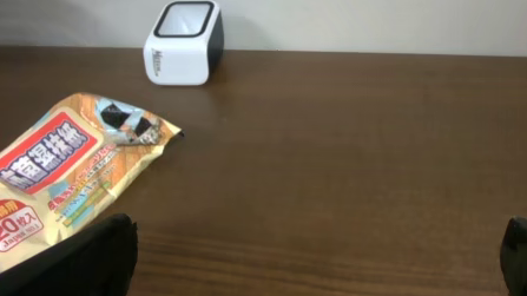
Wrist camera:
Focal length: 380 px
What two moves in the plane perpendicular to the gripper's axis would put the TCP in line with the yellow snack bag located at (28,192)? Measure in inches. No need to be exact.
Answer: 9 in to the left; 5 in down
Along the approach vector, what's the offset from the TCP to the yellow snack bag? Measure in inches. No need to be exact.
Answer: 7 in
